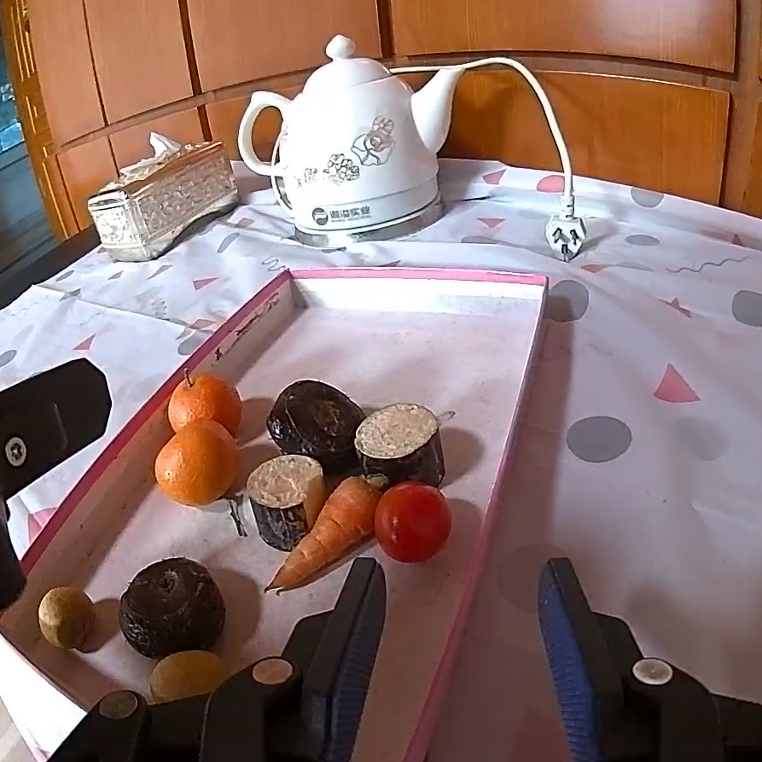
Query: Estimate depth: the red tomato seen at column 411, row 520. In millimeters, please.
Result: 183 mm
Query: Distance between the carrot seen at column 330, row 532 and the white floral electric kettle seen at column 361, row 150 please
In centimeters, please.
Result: 34.2 cm
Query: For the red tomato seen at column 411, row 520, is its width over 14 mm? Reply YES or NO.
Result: YES
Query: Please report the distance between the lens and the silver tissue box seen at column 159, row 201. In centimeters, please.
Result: 49.7 cm
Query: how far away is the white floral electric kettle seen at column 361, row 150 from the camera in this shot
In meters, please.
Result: 0.393 m
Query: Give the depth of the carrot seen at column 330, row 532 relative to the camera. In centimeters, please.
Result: 19.2 cm
